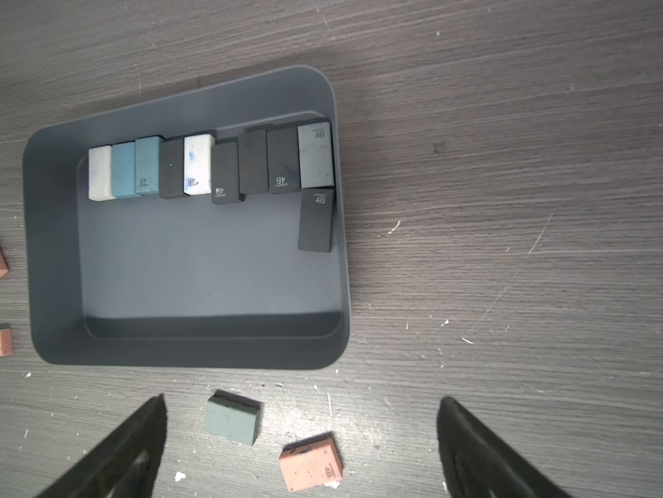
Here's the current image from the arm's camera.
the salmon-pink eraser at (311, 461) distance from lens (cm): 21
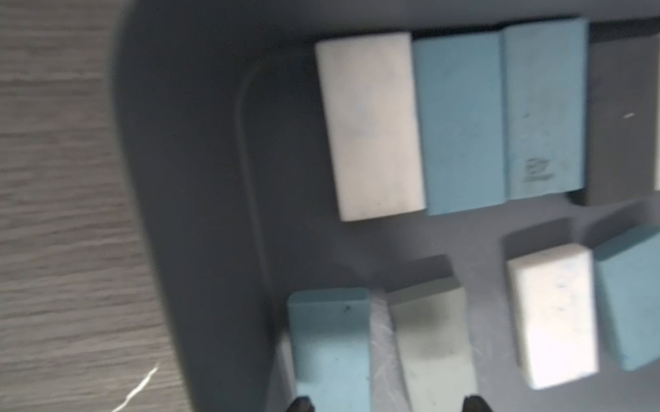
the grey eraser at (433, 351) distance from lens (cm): 11
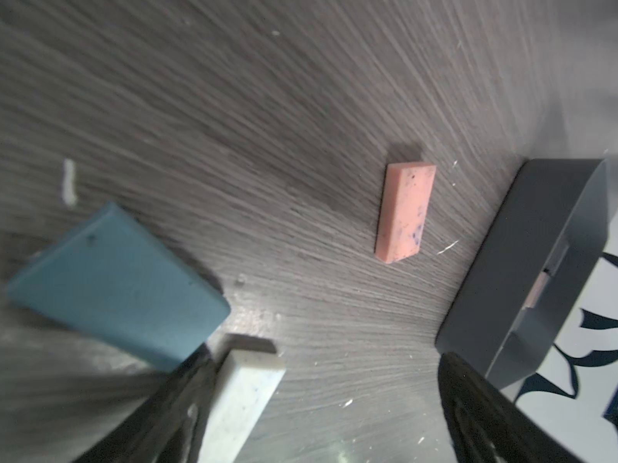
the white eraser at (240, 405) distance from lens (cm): 10
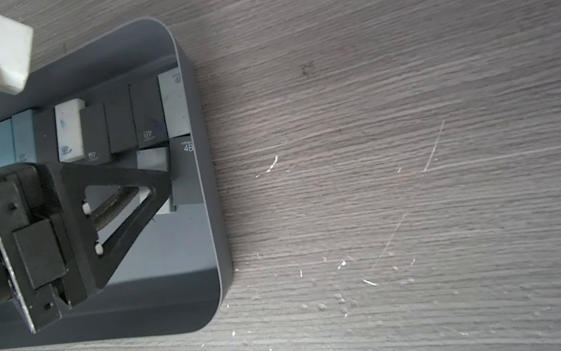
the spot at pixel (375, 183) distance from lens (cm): 22
